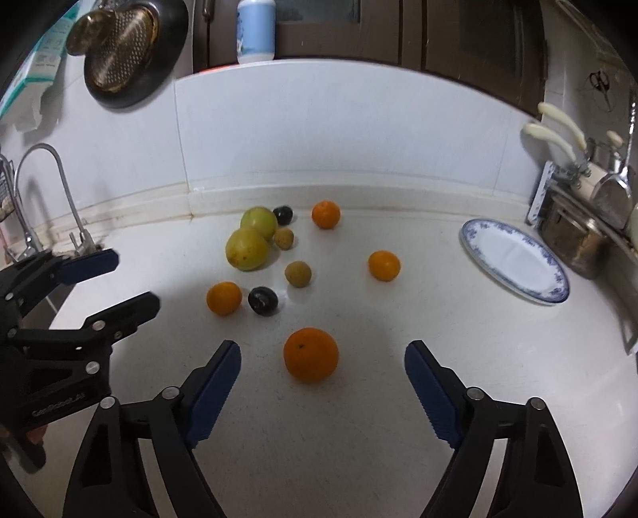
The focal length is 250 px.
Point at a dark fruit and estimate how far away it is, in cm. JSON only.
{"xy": [262, 299], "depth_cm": 20.9}
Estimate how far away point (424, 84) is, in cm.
26.6
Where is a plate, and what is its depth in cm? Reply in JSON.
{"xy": [506, 252], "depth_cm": 31.0}
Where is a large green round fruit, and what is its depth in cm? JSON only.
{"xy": [247, 249], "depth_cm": 24.3}
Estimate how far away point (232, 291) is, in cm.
21.2
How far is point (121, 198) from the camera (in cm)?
34.1
